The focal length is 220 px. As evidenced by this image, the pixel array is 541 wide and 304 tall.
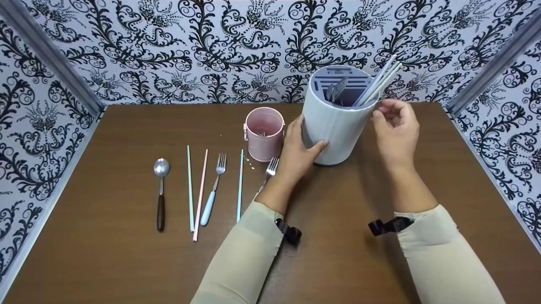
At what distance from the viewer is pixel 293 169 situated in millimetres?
461

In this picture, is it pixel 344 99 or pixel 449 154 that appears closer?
pixel 344 99

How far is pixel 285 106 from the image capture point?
2.399ft

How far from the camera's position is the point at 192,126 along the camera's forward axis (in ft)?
2.226

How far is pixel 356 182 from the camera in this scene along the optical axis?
1.871ft

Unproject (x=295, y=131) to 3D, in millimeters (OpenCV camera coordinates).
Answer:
(59, -41, 496)

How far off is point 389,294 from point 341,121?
0.348 m

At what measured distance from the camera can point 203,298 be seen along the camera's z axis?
0.361 meters

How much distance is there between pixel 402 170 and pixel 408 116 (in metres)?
0.099

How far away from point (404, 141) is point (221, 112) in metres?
0.525

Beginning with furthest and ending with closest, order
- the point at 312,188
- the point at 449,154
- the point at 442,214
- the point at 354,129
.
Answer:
the point at 449,154 > the point at 312,188 > the point at 354,129 > the point at 442,214

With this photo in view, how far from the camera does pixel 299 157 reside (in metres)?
0.469

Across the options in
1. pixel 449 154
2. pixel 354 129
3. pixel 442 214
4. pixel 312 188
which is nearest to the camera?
pixel 442 214

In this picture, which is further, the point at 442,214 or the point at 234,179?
the point at 234,179

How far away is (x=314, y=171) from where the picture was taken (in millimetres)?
587

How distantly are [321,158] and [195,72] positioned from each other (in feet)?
1.396

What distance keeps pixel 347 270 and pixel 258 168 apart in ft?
1.007

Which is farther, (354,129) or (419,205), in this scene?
(354,129)

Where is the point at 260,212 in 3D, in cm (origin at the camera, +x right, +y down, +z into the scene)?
(-1.6, 11.9, 42.2)

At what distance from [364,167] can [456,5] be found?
41.5 cm

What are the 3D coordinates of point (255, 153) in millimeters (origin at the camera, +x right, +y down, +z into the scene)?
(-36, 9, 584)

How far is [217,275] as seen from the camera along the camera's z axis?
0.374 m

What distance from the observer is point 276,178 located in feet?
1.513
